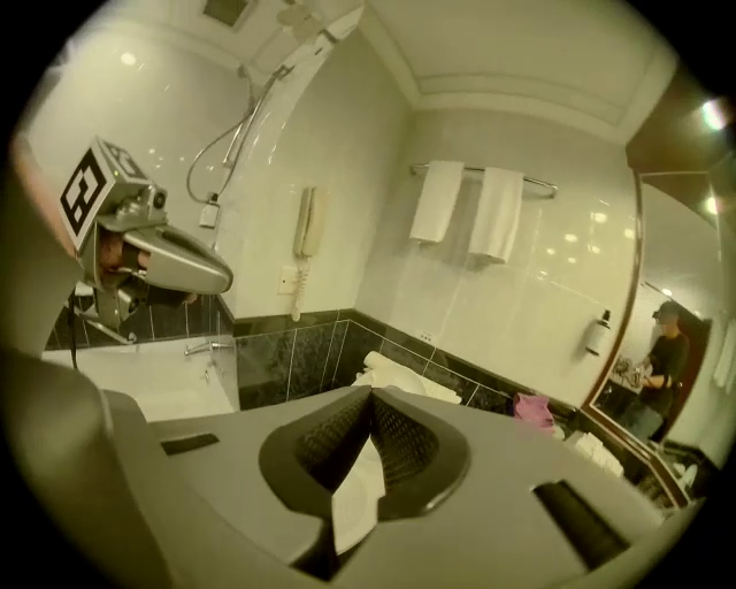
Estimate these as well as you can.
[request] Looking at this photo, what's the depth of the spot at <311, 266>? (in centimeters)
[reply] 60.5 cm
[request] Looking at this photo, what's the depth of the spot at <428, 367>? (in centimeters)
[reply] 71.2 cm
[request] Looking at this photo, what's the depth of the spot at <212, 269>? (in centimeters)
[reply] 11.6 cm
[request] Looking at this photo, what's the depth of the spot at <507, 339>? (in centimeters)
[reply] 54.3 cm
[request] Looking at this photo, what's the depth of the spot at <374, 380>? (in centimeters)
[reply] 61.4 cm
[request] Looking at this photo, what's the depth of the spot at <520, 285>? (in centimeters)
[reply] 51.6 cm
